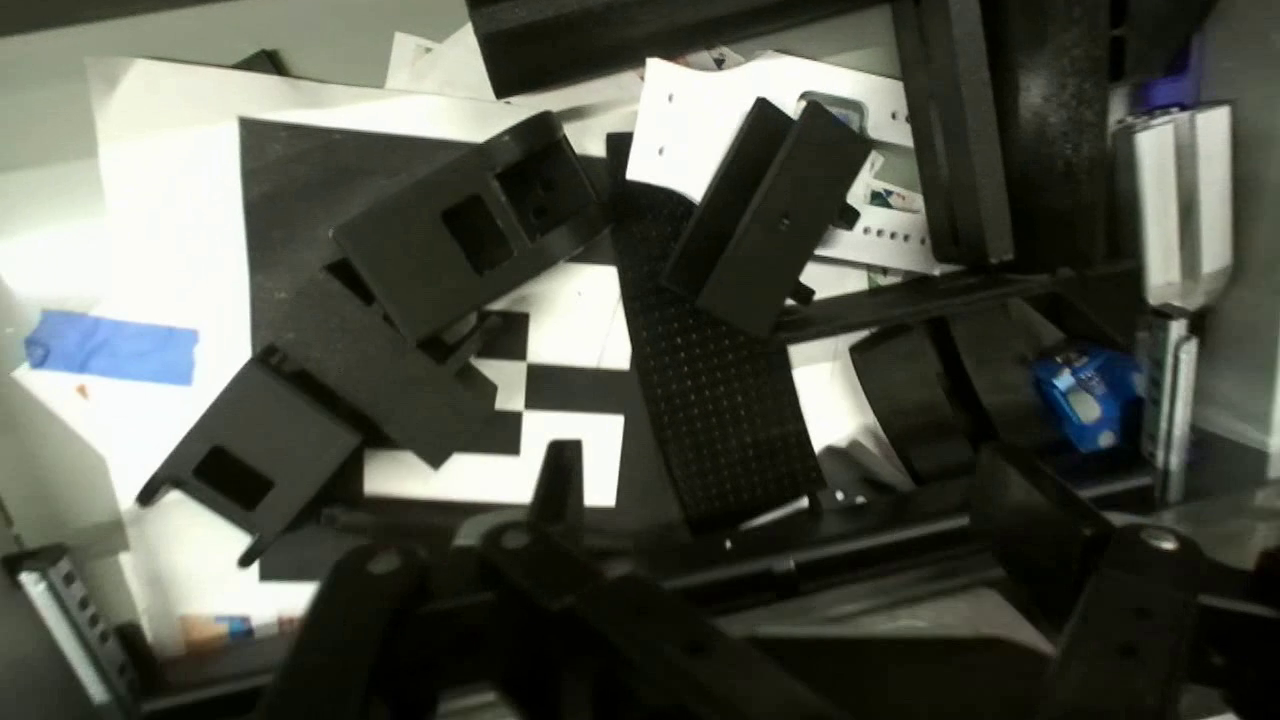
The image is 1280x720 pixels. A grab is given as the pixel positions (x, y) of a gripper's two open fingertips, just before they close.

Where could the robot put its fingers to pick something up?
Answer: [[431, 133], [534, 299]]

